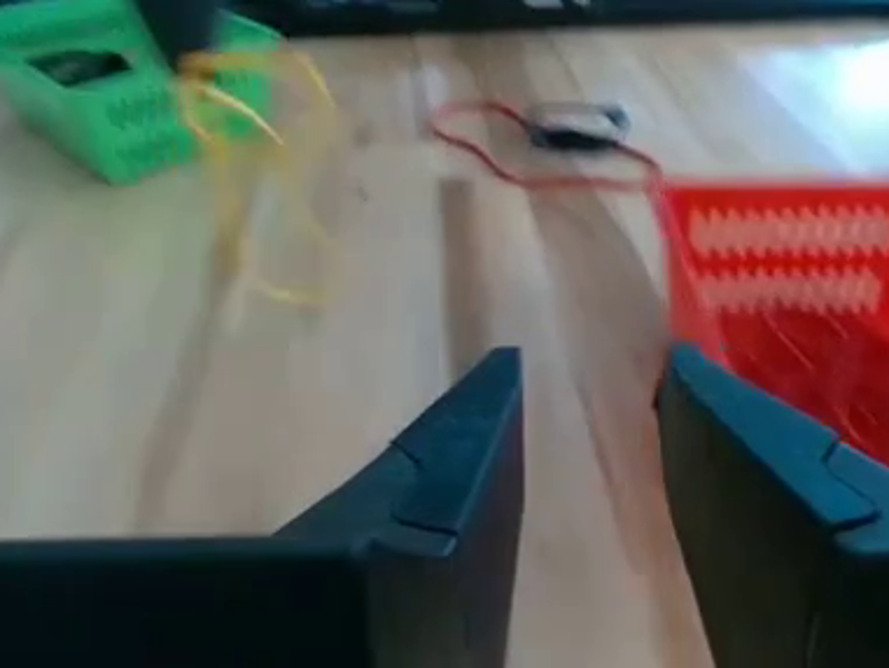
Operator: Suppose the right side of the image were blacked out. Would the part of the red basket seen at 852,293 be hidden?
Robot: yes
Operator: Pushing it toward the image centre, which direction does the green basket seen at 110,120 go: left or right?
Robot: right
